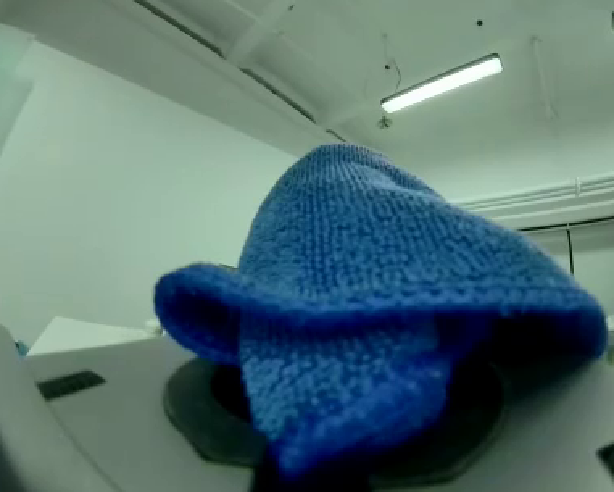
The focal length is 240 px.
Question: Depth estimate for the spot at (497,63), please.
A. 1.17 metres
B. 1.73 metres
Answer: A

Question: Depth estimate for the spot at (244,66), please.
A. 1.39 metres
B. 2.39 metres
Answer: B

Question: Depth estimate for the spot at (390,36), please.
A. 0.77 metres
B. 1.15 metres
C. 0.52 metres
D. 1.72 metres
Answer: D

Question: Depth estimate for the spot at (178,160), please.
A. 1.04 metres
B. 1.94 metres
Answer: B

